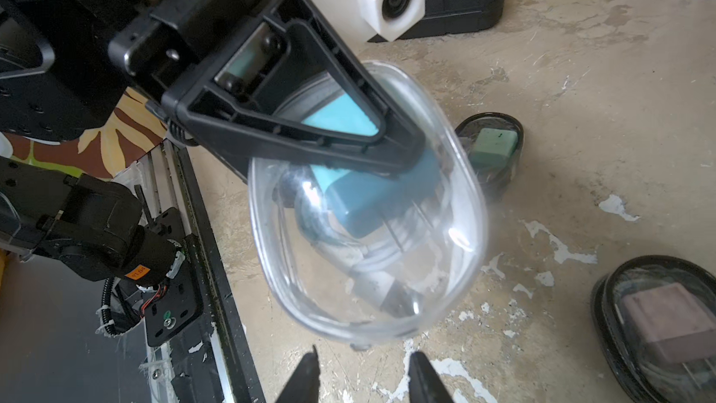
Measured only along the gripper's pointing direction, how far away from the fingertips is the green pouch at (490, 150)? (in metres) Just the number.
0.245

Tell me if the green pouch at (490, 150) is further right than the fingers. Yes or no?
Yes

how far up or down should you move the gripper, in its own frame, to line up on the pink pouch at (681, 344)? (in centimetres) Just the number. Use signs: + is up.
-7.9

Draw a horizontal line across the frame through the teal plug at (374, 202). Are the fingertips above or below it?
Below

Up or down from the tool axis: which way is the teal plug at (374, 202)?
up

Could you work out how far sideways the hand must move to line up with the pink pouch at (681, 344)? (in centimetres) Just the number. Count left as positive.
-21.7

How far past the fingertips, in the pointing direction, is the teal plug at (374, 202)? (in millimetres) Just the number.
26

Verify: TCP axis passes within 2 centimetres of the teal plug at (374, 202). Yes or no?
No

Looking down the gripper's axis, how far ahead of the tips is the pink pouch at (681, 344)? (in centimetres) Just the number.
7.4

